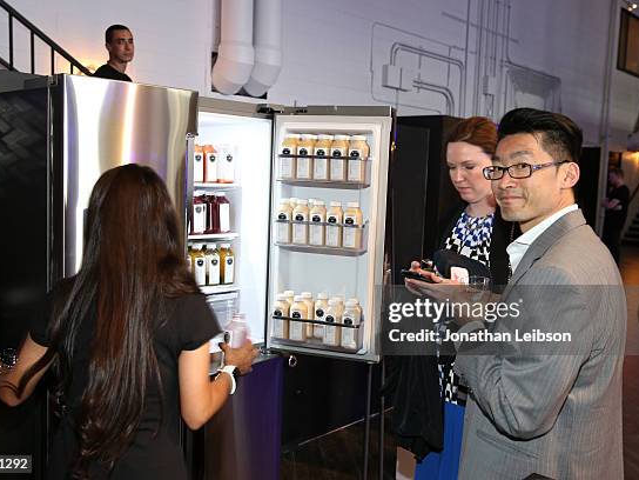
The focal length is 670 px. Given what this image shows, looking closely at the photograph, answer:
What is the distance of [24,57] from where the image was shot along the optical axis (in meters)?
4.42

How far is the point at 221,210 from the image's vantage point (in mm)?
3113

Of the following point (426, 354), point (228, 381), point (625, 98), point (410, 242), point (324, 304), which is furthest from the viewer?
point (625, 98)

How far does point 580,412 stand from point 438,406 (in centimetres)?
109

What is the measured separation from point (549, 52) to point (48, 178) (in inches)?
393

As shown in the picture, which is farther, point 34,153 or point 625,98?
point 625,98

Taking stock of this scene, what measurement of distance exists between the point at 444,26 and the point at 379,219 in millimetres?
5952

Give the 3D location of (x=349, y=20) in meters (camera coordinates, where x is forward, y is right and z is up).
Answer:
(6.77, 0.30, 2.23)

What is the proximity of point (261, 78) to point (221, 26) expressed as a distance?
52 cm

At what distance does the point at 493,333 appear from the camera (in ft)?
4.78

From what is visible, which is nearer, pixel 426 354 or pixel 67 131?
pixel 67 131

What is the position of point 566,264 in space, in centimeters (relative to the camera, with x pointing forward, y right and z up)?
(131, 49, -5)

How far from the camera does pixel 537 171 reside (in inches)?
59.1

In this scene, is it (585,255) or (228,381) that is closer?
(585,255)

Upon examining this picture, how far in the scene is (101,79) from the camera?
2.16m

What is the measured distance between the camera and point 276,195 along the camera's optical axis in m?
3.06

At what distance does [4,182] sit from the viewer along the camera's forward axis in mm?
2421

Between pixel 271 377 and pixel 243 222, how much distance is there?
74cm

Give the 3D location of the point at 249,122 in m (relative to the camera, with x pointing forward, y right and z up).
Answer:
(3.03, -0.32, 0.53)

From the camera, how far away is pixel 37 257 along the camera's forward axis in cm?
225

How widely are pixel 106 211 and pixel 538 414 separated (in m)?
0.97

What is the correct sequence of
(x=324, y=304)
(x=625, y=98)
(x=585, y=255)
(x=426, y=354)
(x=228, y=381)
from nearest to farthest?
(x=585, y=255) → (x=228, y=381) → (x=426, y=354) → (x=324, y=304) → (x=625, y=98)

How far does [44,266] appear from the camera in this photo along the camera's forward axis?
2.23 m
